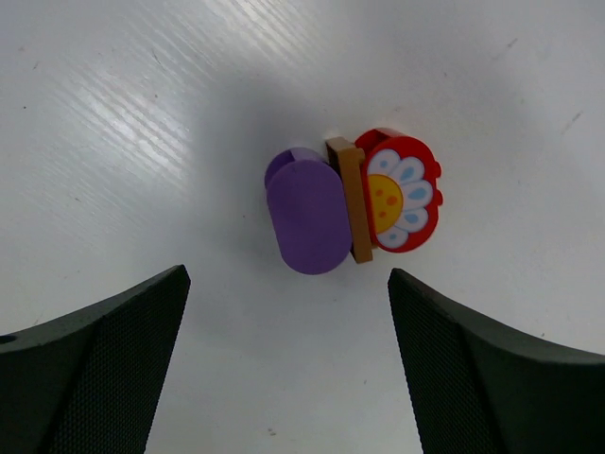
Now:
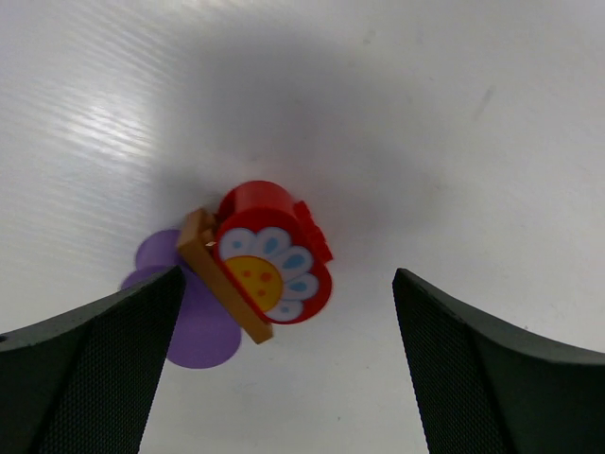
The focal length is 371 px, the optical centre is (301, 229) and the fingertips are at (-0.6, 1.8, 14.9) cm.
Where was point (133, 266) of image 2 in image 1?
[265, 178]
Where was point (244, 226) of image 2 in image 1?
[395, 149]
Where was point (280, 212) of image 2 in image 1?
[425, 147]
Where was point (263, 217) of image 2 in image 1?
[411, 147]
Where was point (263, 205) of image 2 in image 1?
[414, 137]
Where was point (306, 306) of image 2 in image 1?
[409, 239]
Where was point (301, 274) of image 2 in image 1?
[418, 207]
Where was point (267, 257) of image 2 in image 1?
[400, 183]
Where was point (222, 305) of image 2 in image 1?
[348, 216]
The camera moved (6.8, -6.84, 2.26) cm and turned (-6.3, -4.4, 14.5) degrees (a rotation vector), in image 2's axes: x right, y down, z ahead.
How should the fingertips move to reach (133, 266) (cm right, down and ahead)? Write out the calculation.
Same point in image 1: (265, 178)
Lens distortion: small
Corrected for the turn = (265, 178) rotated by (6.3, 4.4, -14.5) degrees = (276, 144)
Parallax in x = 276 − 133 = 143 px
Pixels from centre = 276 − 301 = -25 px
Depth = (focal length × move right − pixels from centre × move ahead) ÷ parallax = (371 × 6.8 − (-25) × 2.26) ÷ 143 = (2522.8 − (-56.5)) ÷ 143 = 2579.3 ÷ 143 = 18.0 cm
Right of the camera = (x − centre x) × depth ÷ focal length = (133 − 301) × 18.0 ÷ 371 = -8.2 cm
Down from the camera = (y − centre y) × depth ÷ focal length = (266 − 229) × 18.0 ÷ 371 = 1.8 cm
From the fingertips = (right, down, depth) − fingertips = (-8.2, 1.8, 18.0) − (-0.6, 1.8, 14.9) = (-7.6, 0.0, 3.1) cm
Is that point where the fingertips would close? no
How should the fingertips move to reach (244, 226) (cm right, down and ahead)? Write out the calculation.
Same point in image 1: (395, 149)
Lens distortion: small
Corrected for the turn = (395, 149) rotated by (6.3, 4.4, -14.5) degrees = (400, 77)
Parallax in x = 400 − 244 = 156 px
Pixels from centre = 400 − 301 = 99 px
Depth = (focal length × move right − pixels from centre × move ahead) ÷ parallax = (371 × 6.8 − 99 × 2.26) ÷ 156 = (2522.8 − 223.74) ÷ 156 = 2299.06 ÷ 156 = 14.7 cm
Right of the camera = (x − centre x) × depth ÷ focal length = (244 − 301) × 14.7 ÷ 371 = -2.3 cm
Down from the camera = (y − centre y) × depth ÷ focal length = (226 − 229) × 14.7 ÷ 371 = -0.1 cm
From the fingertips = (right, down, depth) − fingertips = (-2.3, -0.1, 14.7) − (-0.6, 1.8, 14.9) = (-1.7, -1.9, -0.2) cm
Is that point where the fingertips would close? maybe
